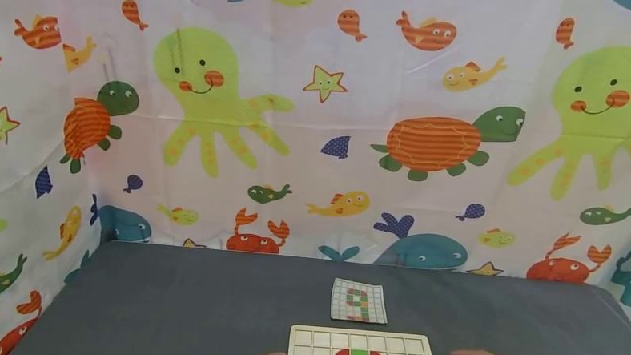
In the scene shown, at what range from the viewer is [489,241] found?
74.6cm

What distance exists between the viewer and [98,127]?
0.690 metres

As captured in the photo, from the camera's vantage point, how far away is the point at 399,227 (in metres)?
0.738

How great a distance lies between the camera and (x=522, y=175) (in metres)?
0.668

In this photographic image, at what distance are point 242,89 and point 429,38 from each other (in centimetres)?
28.9

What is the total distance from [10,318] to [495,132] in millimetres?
804

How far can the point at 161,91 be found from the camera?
2.057ft

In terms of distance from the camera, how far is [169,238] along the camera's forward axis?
0.796 meters

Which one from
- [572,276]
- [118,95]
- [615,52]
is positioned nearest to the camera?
[615,52]

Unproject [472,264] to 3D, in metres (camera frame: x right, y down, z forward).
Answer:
(0.307, 0.190, 0.769)

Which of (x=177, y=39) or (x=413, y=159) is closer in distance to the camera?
(x=177, y=39)

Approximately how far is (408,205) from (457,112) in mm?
201

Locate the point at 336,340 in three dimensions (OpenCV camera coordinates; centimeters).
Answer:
(3.4, 29.1, 61.8)

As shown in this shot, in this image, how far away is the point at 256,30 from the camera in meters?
0.567

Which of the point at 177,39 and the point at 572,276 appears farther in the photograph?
the point at 572,276

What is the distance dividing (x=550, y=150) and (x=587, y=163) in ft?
0.218

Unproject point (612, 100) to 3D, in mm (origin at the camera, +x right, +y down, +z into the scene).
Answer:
(439, -125, 594)

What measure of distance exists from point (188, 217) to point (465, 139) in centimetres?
53.4

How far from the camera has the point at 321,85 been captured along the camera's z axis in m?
0.597

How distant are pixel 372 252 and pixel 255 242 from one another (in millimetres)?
237

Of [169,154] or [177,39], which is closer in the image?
[177,39]

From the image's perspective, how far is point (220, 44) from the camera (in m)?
0.580

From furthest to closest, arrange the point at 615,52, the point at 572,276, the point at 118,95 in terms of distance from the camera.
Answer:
the point at 572,276 → the point at 118,95 → the point at 615,52
